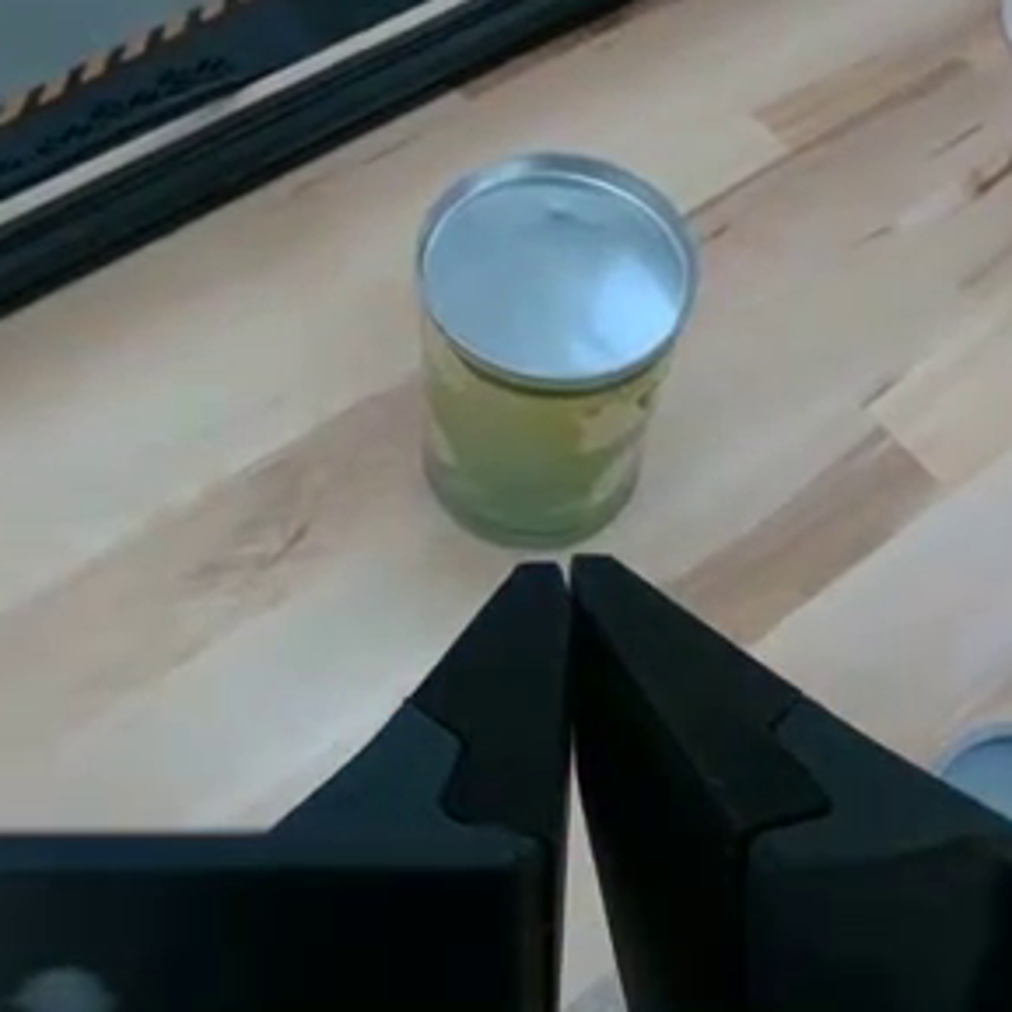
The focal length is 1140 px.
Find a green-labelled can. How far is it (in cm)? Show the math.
Location: (558, 243)
Opposite edges: (425, 350), (667, 350)
Size in pixels = 667 - 425 = 242 px
Physical size ≈ 5.7 cm
Distance = focal length · physical size / size in pixels = 1140 · 5.7 / 242 = 26.9 cm
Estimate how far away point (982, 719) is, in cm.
31.9
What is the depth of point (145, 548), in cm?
34.1
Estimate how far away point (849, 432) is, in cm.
36.4
